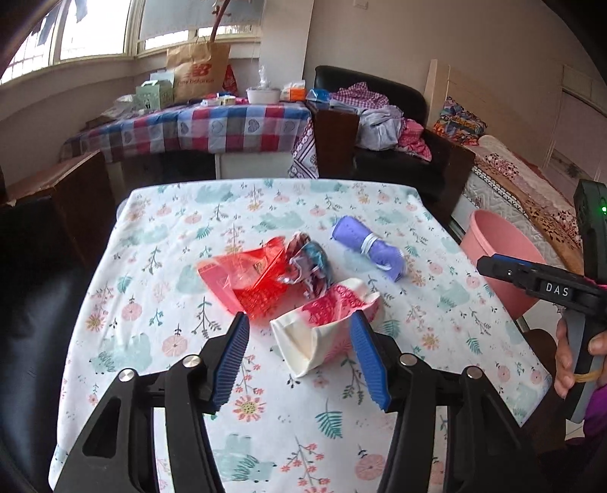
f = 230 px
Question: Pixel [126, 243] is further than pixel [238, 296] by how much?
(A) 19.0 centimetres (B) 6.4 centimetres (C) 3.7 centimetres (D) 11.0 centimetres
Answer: B

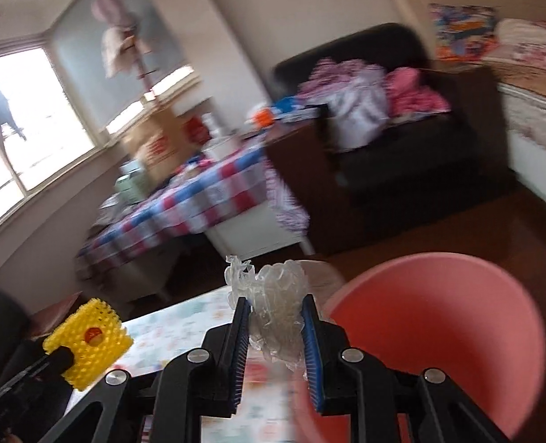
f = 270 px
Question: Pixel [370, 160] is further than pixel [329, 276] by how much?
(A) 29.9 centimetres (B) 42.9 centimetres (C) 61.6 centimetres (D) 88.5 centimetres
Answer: B

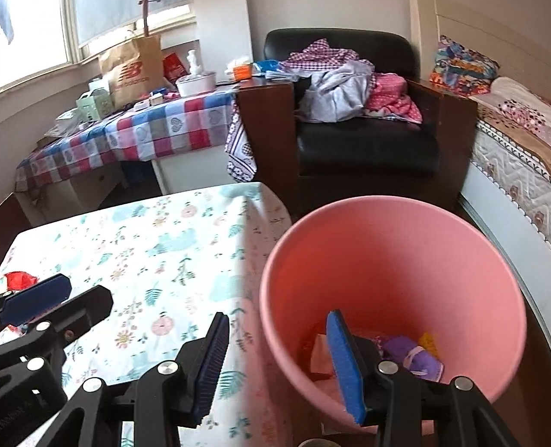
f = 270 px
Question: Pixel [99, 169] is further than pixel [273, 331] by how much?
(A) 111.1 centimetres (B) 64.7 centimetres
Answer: A

